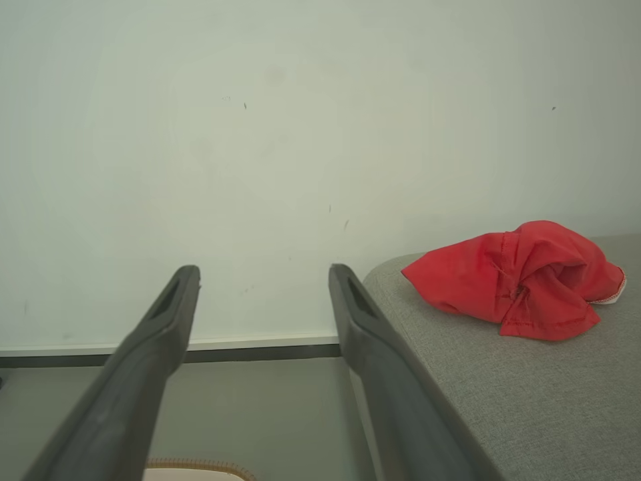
1. Tell me how wide the crumpled plain red garment is.
Close to 0.111 meters.
2. What's the distance from my viewpoint to the crumpled plain red garment?
Maybe 0.313 meters.
3. distance camera the grey seat
It's about 0.267 meters away.
4. What's the length of the vector from the crumpled plain red garment to the grey seat?
That's roughly 0.104 meters.
